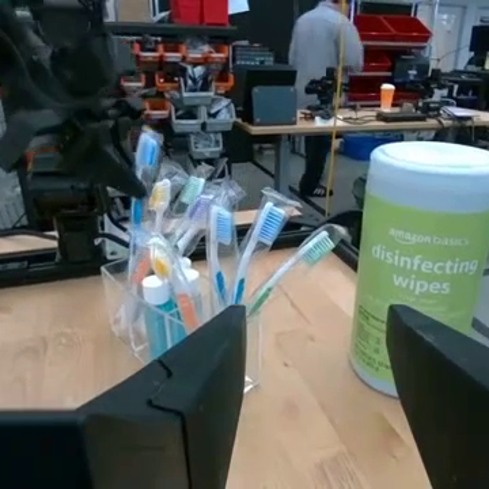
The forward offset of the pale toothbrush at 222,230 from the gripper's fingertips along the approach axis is 21.2 centimeters.
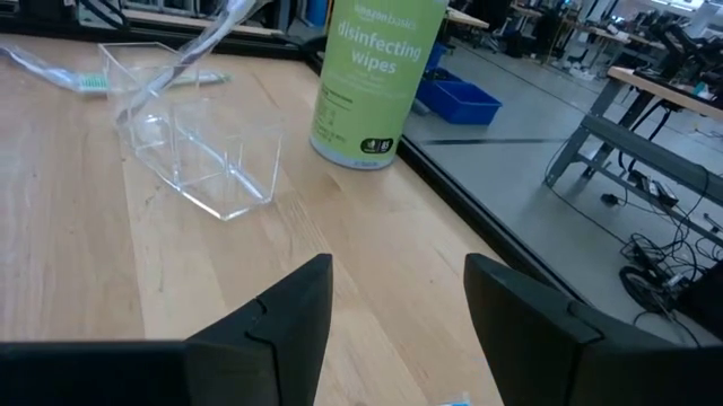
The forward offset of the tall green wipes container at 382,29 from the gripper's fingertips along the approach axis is 26.0 centimeters.
